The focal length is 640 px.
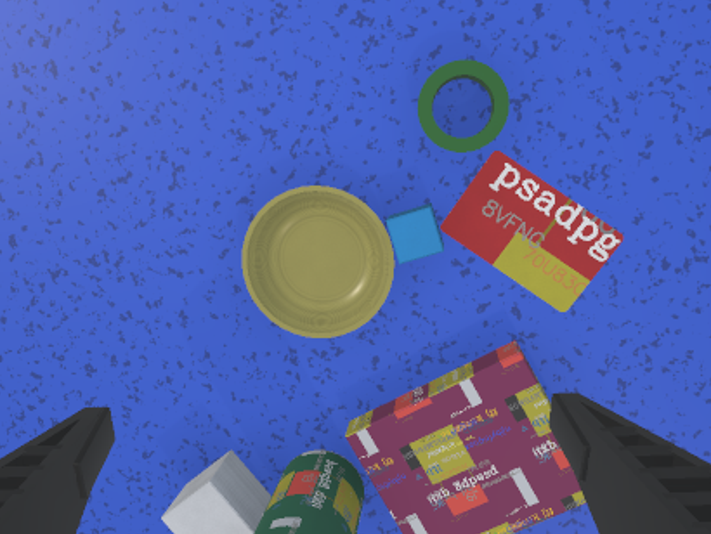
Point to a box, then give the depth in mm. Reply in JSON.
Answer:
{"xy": [467, 456], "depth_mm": 365}

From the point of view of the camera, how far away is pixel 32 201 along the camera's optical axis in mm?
396

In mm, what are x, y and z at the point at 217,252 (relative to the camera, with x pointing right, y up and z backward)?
(-83, 9, -386)

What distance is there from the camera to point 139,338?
0.403 meters

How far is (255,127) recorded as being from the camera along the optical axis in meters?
0.370

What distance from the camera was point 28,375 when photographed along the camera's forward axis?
1.372ft

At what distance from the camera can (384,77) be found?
0.355 meters

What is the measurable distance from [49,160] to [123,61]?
3.05 inches

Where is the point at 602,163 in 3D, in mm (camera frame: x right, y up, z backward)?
(133, 56, -350)

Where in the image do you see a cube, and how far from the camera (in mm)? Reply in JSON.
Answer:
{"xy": [415, 233], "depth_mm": 344}

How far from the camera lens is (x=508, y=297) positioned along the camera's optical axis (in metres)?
0.369

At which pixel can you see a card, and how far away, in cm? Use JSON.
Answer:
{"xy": [531, 231], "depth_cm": 36.0}

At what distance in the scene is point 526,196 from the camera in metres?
0.357

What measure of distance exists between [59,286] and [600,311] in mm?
328

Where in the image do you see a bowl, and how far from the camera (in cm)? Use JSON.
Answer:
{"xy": [318, 262], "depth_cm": 37.5}

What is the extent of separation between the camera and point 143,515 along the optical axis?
0.426 m
